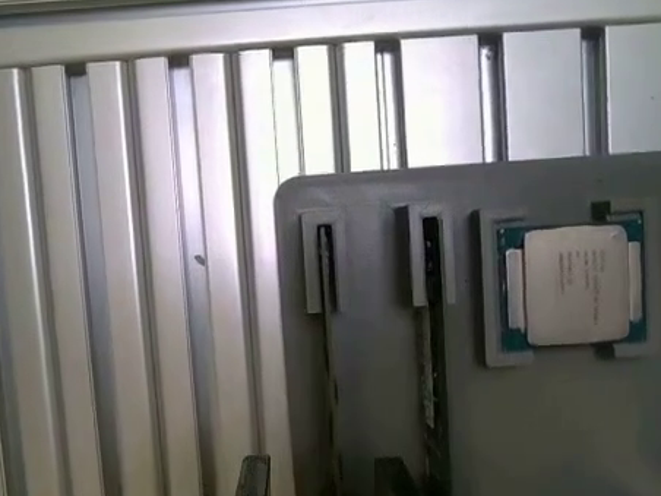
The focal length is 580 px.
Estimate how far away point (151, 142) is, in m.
0.227
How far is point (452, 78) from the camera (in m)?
0.222
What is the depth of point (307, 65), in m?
0.223
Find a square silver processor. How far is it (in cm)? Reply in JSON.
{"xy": [578, 281], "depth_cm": 20.5}
